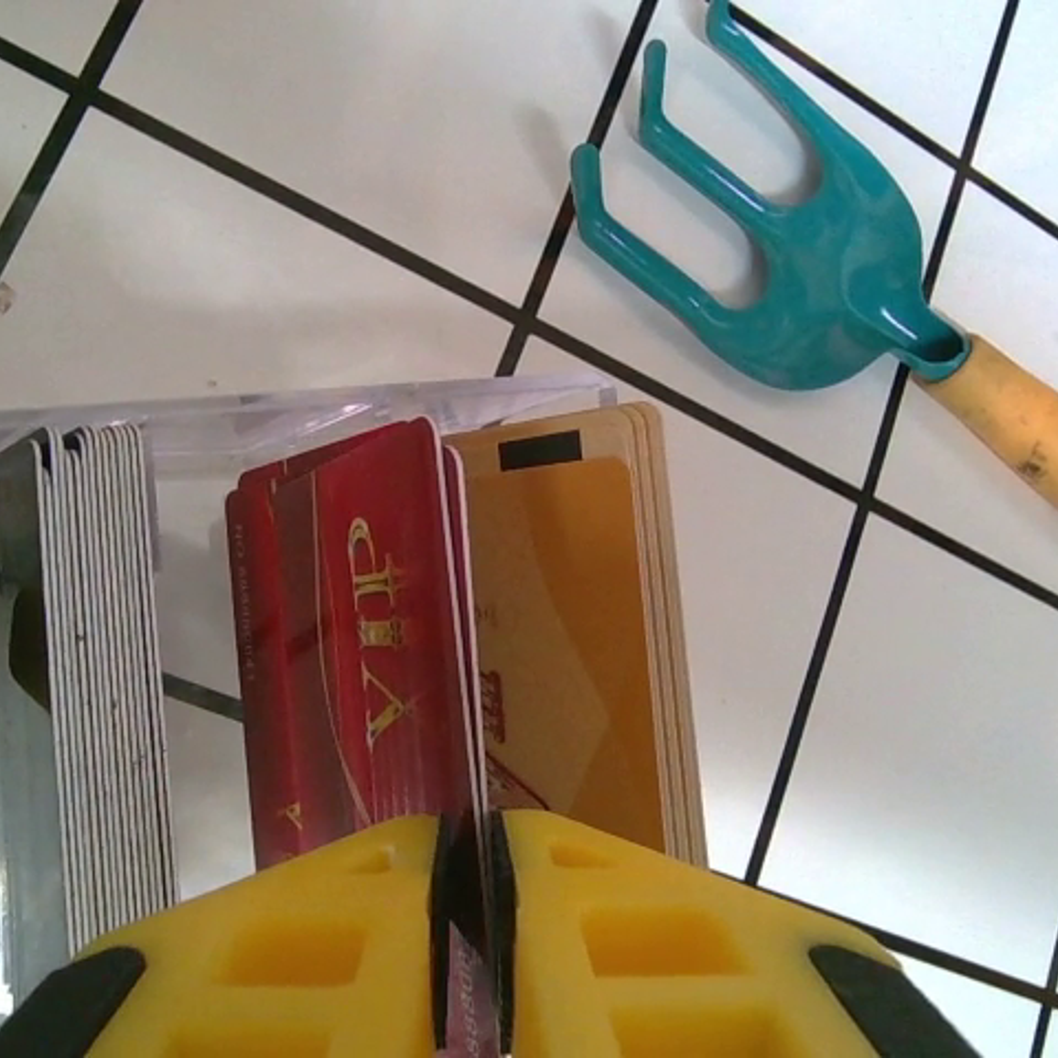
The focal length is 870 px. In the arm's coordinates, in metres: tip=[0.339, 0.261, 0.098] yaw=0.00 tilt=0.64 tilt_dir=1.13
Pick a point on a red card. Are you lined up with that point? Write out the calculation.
Red card: at (366, 662)
Spot straight below the gripper: (472, 859)
Error right in the image ≈ -0.009 m
Error up in the image ≈ 0.021 m
Image right, in the arm's axes = (cos(yaw), sin(yaw)) = (cos(0.00), sin(0.00)) = (1.000, 0.000)
Image up, in the arm's axes = (-sin(yaw), cos(yaw)) = (0.000, 1.000)
Move = error right * image right + error up * image up = -0.009 * (1.000, 0.000) + 0.021 * (0.000, 1.000) = (-0.009, 0.021) m
New position = tip + move = (0.339, 0.261) + (-0.009, 0.021) = (0.330, 0.282) m
Length of the move = sqrt((-0.009)^2 + 0.021^2) = 0.023 m
Lined up (within 0.02 m)? 0.023 >= 0.02, so no
